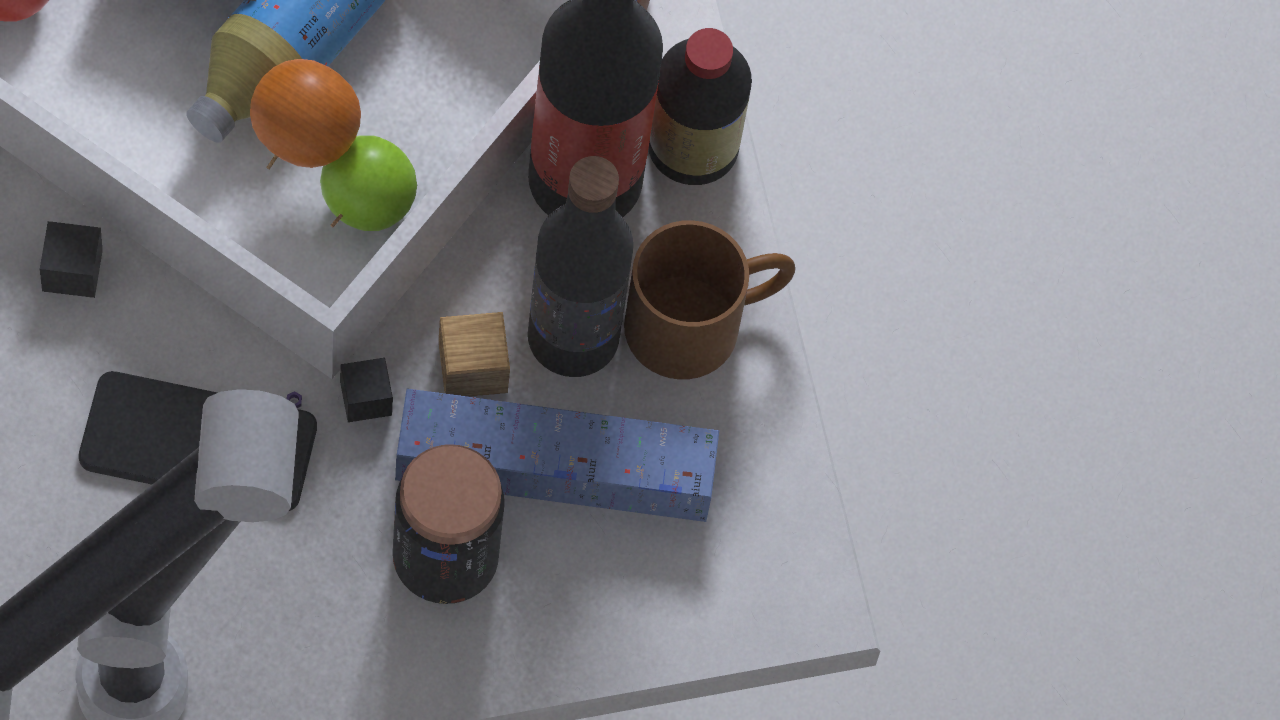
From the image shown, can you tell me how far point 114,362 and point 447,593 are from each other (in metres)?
0.272

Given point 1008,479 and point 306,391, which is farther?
point 1008,479

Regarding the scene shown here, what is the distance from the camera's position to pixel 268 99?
3.039 meters

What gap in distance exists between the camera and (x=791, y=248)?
4.001 m

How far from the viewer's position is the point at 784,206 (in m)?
4.017

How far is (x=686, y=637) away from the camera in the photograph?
9.917 ft

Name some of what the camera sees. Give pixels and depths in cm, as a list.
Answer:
- block (474,354): 304.8 cm

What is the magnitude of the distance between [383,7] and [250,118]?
0.399 ft

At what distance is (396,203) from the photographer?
10.100ft

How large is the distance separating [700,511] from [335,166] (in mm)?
325

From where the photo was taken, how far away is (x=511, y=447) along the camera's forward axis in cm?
302.3

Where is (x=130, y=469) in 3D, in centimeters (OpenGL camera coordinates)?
(-32.4, -7.0, -303.5)

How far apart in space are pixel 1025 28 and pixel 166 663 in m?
1.389

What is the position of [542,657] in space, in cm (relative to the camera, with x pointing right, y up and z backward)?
(-6.2, -18.8, -301.1)

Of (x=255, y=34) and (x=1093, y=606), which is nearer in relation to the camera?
(x=255, y=34)

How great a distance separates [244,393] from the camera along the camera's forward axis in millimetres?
2616

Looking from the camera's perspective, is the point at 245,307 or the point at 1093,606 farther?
the point at 1093,606

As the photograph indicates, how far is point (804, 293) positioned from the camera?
398.5cm
